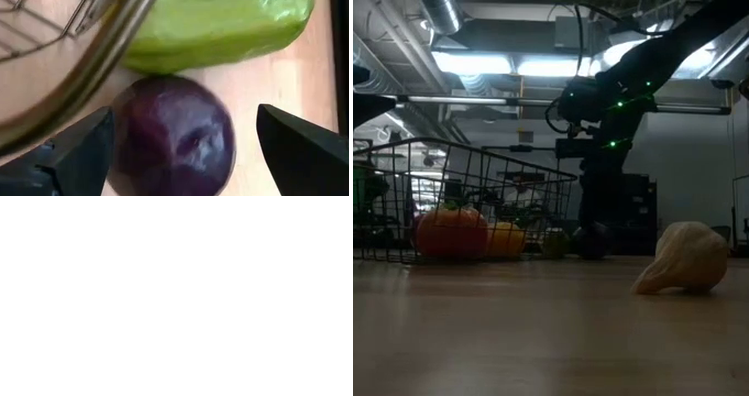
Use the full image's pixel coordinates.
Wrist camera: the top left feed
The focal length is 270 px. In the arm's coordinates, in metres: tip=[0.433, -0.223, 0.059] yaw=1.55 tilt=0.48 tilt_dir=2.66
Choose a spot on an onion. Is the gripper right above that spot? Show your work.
Onion: pixel (174, 142)
Where the gripper would land: (178, 118)
Offset right in the image: about -0.003 m
Offset up in the image: about -0.010 m
Image right, in the arm's axes = (cos(yaw), sin(yaw)) = (cos(1.55), sin(1.55)) = (0.021, 1.000)
Image up, in the arm's axes = (-sin(yaw), cos(yaw)) = (-1.000, 0.021)
Move = offset right * image right + offset up * image up = -0.003 * (0.021, 1.000) + (-0.010) * (-1.000, 0.021) = (0.010, -0.003) m
Goal = tip + move = (0.433, -0.223) + (0.010, -0.003) = (0.443, -0.226) m
Distance to move = sqrt(0.010^2 + (-0.003)^2) = 0.010 m
Lined up (within 0.02 m)? 0.010 < 0.02, so yes
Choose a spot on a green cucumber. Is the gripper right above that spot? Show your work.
Green cucumber: pixel (224, 14)
Where the gripper would land: (178, 118)
Offset right in the image: about 0.023 m
Offset up in the image: about 0.047 m
Image right, in the arm's axes = (cos(yaw), sin(yaw)) = (cos(1.55), sin(1.55)) = (0.021, 1.000)
Image up, in the arm's axes = (-sin(yaw), cos(yaw)) = (-1.000, 0.021)
Move = offset right * image right + offset up * image up = 0.023 * (0.021, 1.000) + 0.047 * (-1.000, 0.021) = (-0.047, 0.024) m
Goal = tip + move = (0.433, -0.223) + (-0.047, 0.024) = (0.386, -0.199) m
Distance to move = sqrt((-0.047)^2 + 0.024^2) = 0.053 m
Lined up (within 0.02 m)? 0.053 >= 0.02, so no
